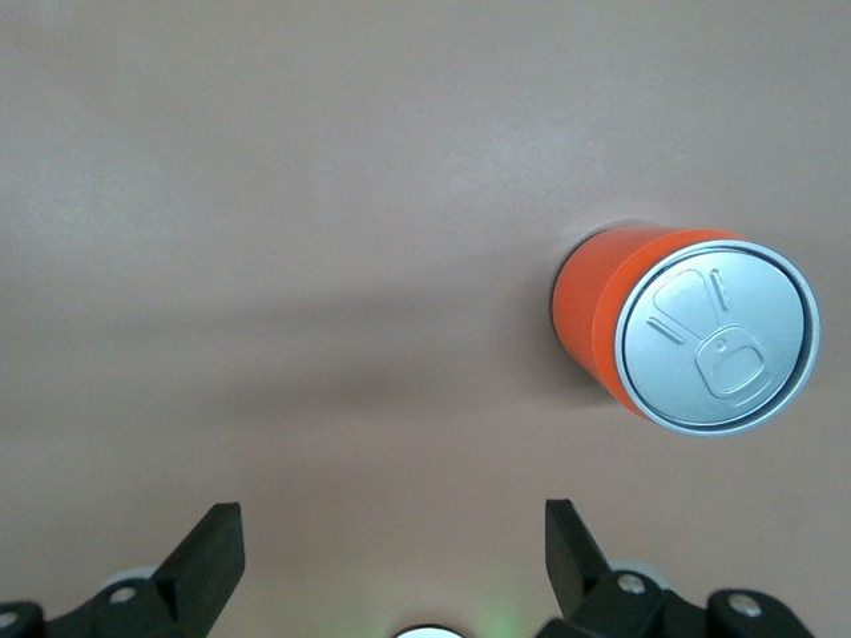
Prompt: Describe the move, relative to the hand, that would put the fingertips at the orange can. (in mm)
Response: 226 mm to the right, 30 mm up and 252 mm forward to get there.

